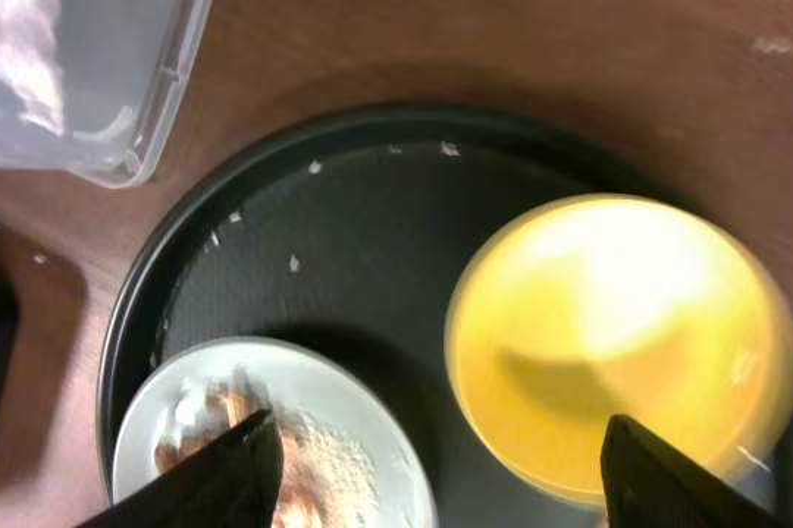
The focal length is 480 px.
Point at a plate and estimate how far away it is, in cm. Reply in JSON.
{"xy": [366, 442], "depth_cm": 25.1}
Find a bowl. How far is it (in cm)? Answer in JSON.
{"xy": [621, 352], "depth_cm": 22.1}
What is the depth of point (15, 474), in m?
0.314
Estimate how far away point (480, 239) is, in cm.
23.6
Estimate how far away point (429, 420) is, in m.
0.250
